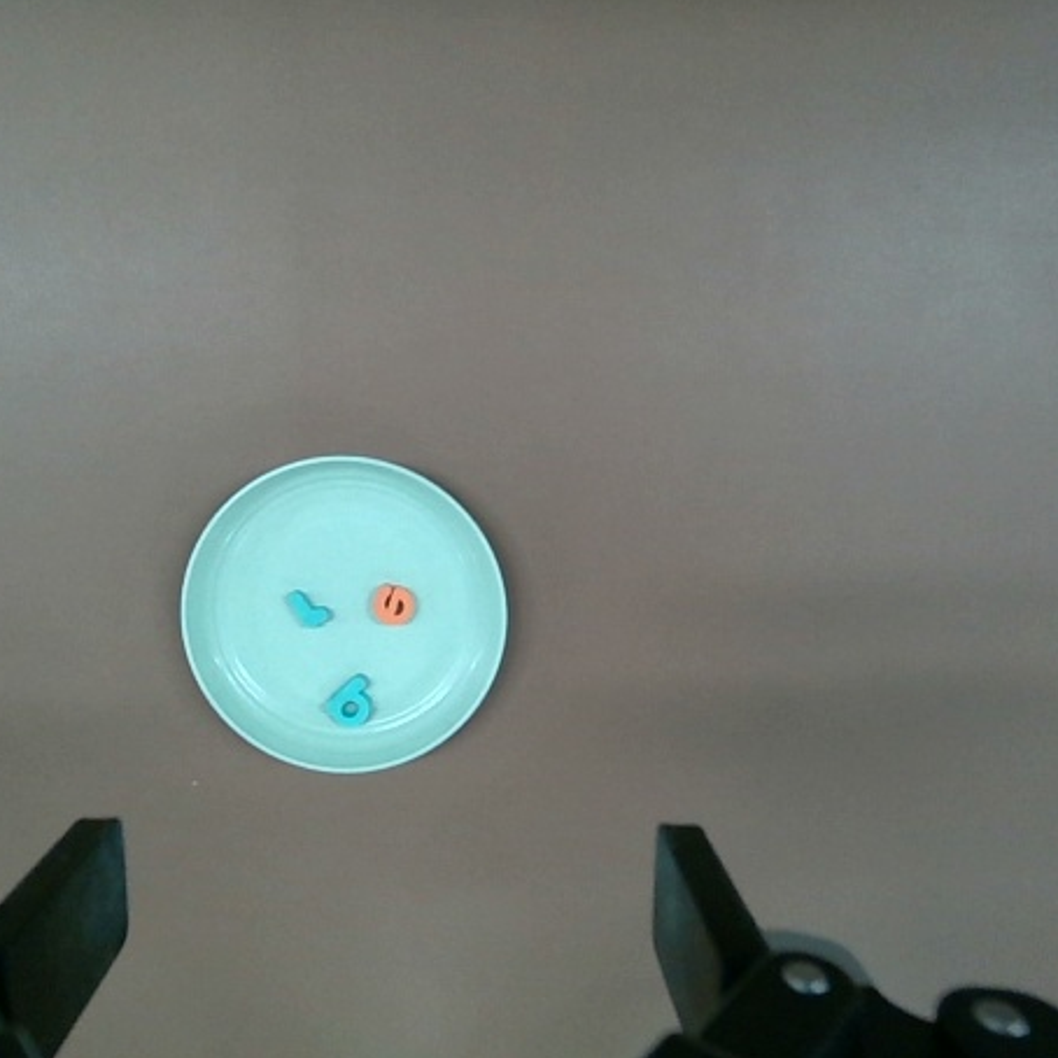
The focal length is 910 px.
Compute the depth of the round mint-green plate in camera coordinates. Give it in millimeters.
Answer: 564
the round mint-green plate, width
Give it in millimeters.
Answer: 198
